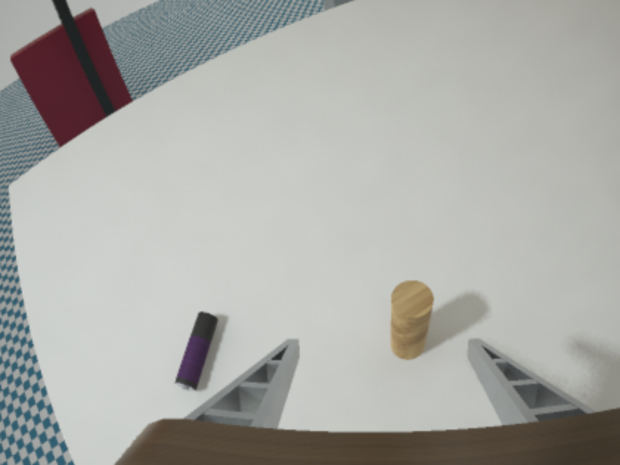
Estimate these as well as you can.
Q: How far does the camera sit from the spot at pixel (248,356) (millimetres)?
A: Approximately 248 mm
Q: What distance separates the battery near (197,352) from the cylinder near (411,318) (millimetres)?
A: Approximately 134 mm
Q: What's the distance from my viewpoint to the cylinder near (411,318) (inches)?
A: Approximately 7.3 in
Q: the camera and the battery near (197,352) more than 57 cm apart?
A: Nope
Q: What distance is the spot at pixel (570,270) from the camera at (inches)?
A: Approximately 9.6 in
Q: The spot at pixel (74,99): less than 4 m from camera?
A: Yep
